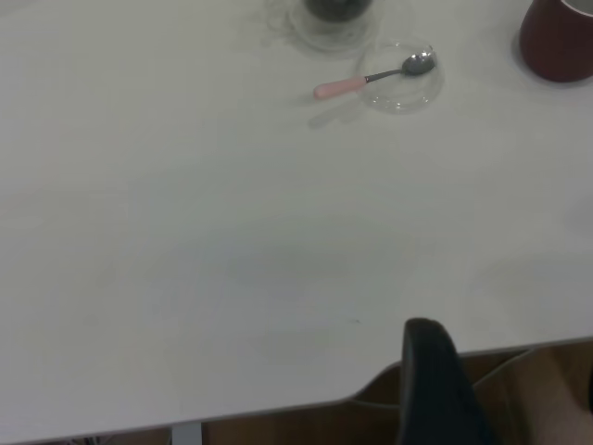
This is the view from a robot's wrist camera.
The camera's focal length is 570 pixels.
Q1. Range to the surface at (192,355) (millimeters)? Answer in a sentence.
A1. From where the picture was taken, the surface at (192,355) is about 469mm away.

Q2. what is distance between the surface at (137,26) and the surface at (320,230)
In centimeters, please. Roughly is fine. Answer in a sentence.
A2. The surface at (137,26) and the surface at (320,230) sit about 31cm from each other.

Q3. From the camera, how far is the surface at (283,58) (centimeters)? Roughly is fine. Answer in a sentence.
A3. The depth of the surface at (283,58) is 59cm.

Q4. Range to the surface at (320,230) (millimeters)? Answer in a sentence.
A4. The surface at (320,230) sits 513mm from the camera.

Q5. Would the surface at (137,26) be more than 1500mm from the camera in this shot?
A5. no

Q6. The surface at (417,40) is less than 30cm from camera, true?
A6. no

